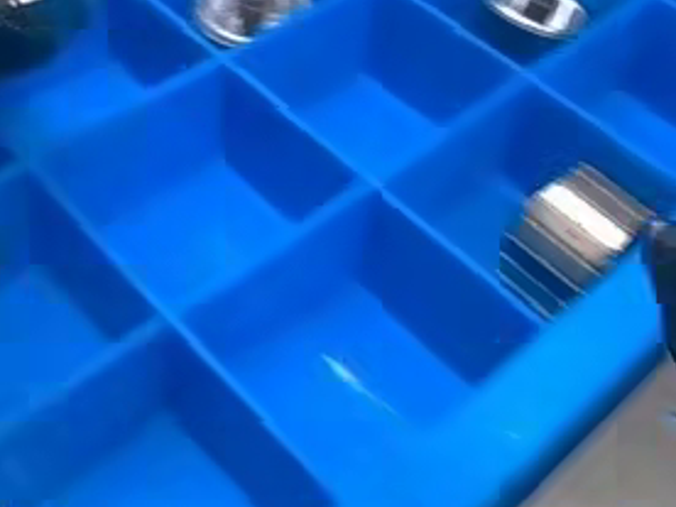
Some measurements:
Q: Which object lies further away from the lens, the surface at (611,167) or the surface at (495,28)?
A: Looks like the surface at (495,28).
Q: Which is the closer of the two, the surface at (175,437) or the surface at (628,62)?
A: It looks like the surface at (175,437) is nearer.
Q: I want to know how far the surface at (182,495) is from the camera. Answer in inches. No need to be exact.
A: The camera is 8 inches from the surface at (182,495).
Q: Which object has the greater depth, the surface at (309,45) or the surface at (155,466)?
A: The more distant is the surface at (309,45).
